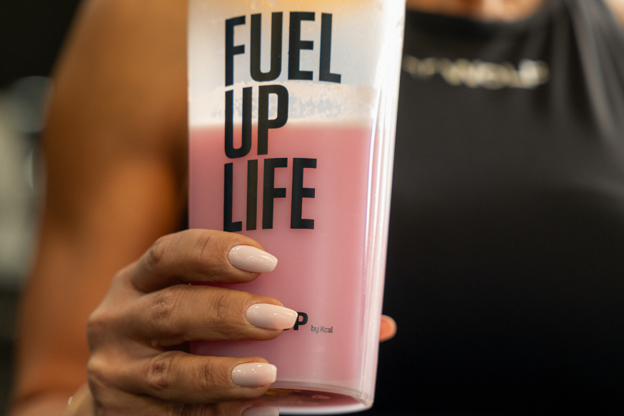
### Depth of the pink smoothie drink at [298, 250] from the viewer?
0.336 metres

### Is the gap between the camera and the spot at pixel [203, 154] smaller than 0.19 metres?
no

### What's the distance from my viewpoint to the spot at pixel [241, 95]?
0.338 metres

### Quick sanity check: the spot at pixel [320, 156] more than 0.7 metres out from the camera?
no

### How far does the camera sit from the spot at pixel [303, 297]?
0.335 metres

